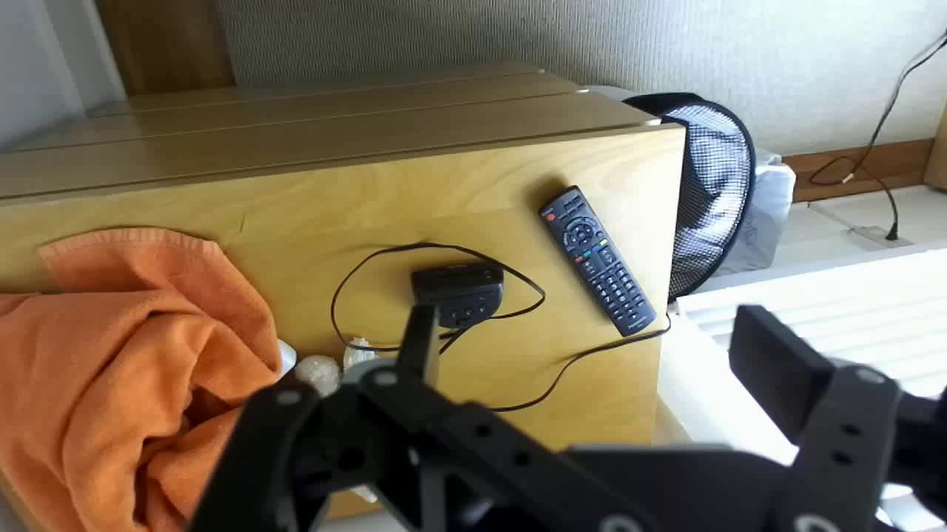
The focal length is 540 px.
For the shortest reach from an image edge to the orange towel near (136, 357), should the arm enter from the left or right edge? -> Left.
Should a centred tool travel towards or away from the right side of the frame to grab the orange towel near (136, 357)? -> Away from.
